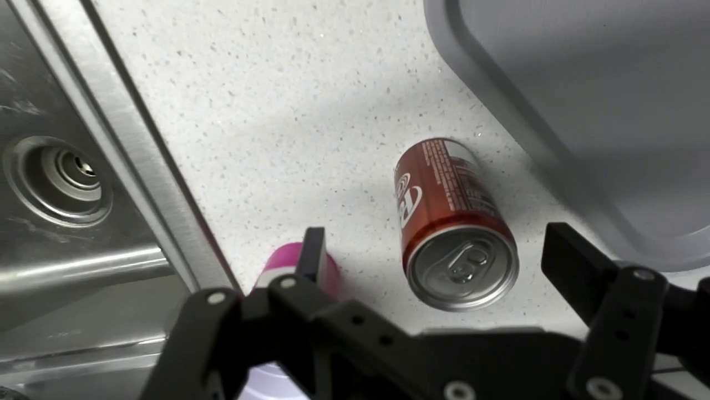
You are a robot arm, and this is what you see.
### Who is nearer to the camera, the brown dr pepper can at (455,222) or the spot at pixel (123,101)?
brown dr pepper can at (455,222)

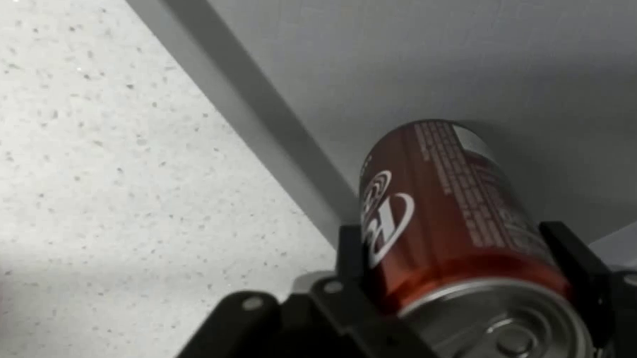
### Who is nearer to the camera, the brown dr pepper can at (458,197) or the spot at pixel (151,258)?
brown dr pepper can at (458,197)

